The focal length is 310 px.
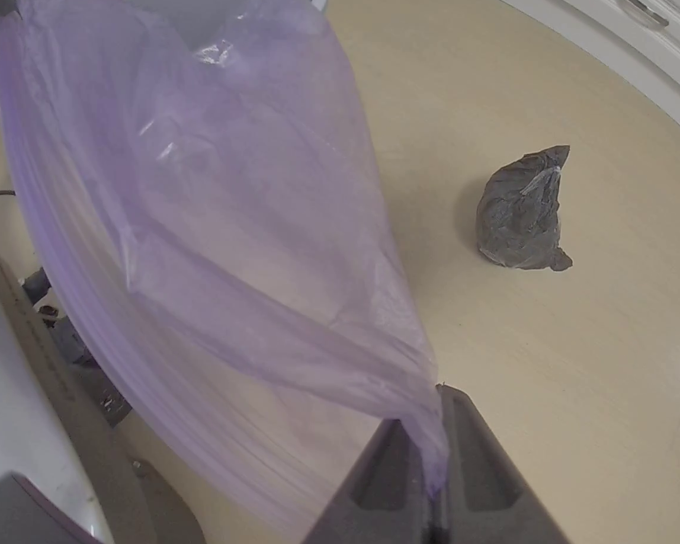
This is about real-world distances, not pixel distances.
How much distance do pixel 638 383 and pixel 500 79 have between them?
1.767ft

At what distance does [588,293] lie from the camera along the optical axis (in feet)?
1.052

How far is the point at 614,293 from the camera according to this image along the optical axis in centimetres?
31.4

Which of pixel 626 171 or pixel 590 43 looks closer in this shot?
pixel 626 171

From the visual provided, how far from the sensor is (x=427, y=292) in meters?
0.348

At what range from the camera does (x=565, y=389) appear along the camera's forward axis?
0.299 metres

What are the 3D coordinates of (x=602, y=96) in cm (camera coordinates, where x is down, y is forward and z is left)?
(-34.2, 39.0, -49.5)

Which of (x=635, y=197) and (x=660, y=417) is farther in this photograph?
(x=635, y=197)

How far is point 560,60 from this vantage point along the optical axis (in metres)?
0.420

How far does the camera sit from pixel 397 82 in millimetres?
429

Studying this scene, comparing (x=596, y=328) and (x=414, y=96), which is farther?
(x=414, y=96)

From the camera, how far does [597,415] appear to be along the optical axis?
0.933ft

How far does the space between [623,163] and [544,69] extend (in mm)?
241

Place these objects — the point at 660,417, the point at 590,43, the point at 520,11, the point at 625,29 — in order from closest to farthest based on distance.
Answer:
the point at 660,417 < the point at 625,29 < the point at 590,43 < the point at 520,11

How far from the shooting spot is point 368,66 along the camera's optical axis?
0.443m

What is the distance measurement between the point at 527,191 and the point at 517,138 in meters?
0.240

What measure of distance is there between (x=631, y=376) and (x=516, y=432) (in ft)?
0.618

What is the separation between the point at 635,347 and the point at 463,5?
2.420 ft

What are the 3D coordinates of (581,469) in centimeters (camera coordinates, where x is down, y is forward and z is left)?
(26.3, 27.2, -27.6)

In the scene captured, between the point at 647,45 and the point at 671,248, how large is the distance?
420 mm

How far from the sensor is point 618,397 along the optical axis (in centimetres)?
28.3

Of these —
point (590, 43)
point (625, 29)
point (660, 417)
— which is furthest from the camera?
point (590, 43)

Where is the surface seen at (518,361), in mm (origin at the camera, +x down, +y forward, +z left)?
(112, 317, -203)
